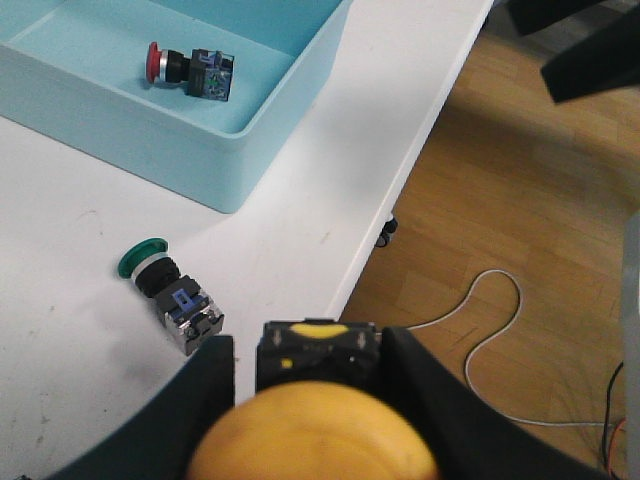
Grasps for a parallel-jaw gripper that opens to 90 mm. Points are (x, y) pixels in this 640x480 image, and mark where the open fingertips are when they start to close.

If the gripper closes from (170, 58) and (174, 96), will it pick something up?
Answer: Yes

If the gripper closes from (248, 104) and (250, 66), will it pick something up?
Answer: No

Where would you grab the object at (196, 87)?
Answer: [[143, 77], [241, 83]]

